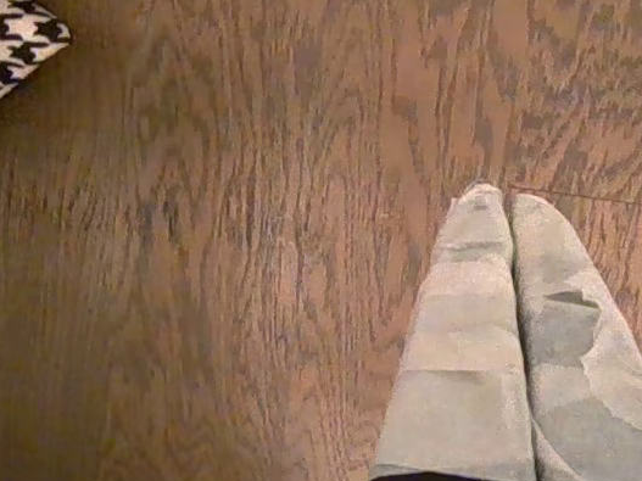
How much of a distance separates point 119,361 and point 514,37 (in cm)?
37.3

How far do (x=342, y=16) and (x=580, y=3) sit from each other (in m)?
0.167

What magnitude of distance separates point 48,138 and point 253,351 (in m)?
0.211

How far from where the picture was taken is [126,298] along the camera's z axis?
1.957ft

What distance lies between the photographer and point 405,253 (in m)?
0.570

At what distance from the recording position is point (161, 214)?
0.585 metres

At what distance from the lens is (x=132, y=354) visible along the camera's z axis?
602 mm

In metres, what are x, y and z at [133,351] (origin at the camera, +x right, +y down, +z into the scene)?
(-0.136, 0.083, 0.602)

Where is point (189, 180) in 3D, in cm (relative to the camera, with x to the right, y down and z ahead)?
(-9.2, -4.2, 58.0)

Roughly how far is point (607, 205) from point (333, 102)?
212 millimetres

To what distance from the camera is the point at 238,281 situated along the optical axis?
1.922 feet

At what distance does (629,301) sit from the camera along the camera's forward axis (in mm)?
557

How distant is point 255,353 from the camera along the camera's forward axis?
0.592 metres

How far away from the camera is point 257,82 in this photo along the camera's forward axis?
56.6cm

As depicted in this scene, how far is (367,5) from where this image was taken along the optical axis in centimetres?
55.1

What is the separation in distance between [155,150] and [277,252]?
112 millimetres

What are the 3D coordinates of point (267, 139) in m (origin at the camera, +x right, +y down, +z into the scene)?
(-0.036, -0.072, 0.570)

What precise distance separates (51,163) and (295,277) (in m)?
0.190
